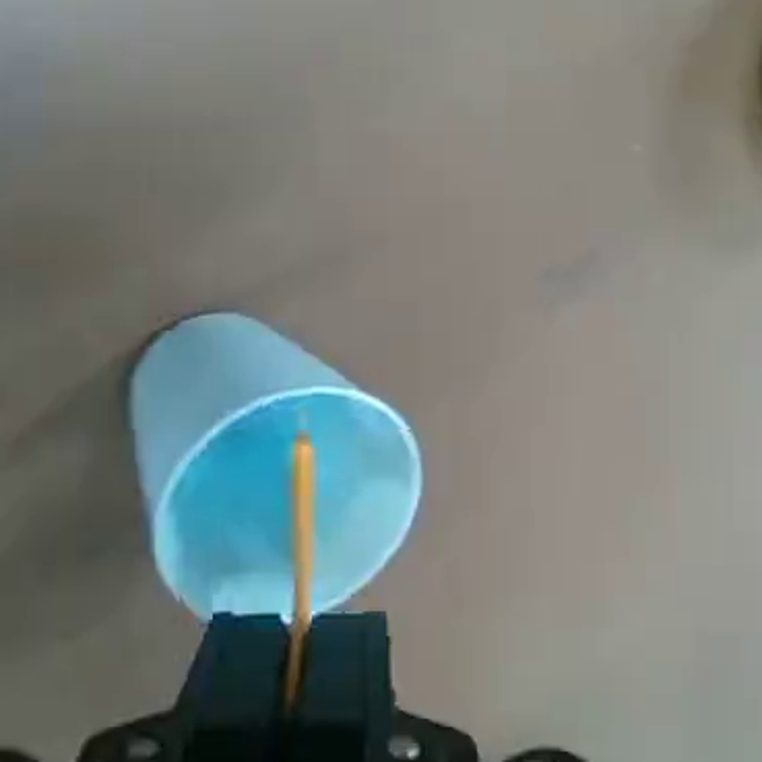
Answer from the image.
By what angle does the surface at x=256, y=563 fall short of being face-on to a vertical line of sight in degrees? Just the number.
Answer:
82
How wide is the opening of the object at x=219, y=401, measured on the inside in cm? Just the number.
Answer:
7
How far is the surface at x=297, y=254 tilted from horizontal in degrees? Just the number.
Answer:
0
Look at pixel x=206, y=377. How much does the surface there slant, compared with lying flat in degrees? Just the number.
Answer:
83
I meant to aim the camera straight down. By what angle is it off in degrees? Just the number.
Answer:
33
